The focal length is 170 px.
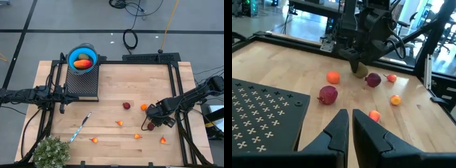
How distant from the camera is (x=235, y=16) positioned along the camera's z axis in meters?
4.086

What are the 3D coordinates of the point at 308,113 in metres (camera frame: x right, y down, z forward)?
(-0.081, 0.069, 0.394)

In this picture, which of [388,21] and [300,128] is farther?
[388,21]

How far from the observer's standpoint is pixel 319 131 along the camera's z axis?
0.354 m

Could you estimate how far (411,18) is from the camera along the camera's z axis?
4476 mm

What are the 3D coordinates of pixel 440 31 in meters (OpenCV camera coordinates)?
(0.376, -0.205, 0.699)

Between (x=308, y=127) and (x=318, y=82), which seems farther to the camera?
(x=318, y=82)

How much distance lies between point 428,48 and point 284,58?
58.5 centimetres

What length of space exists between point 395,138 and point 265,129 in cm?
12.5

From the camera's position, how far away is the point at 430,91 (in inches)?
26.84

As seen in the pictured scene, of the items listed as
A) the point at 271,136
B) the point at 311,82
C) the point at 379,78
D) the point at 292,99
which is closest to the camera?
the point at 271,136

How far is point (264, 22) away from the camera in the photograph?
4178mm

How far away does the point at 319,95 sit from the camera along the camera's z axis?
439 mm

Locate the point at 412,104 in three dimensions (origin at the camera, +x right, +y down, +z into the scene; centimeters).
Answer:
(21.4, 6.5, 55.0)

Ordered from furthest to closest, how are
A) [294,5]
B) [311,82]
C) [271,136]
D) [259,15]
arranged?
[259,15] > [294,5] > [311,82] > [271,136]

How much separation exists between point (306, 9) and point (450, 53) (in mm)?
4816

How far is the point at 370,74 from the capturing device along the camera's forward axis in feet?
1.938

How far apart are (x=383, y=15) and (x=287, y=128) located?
0.407 m

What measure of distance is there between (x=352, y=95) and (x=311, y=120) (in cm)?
17.5

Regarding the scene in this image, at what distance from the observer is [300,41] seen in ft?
2.568

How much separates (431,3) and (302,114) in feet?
16.729

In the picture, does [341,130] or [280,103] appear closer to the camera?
[341,130]

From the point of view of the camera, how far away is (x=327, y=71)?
61.9 cm
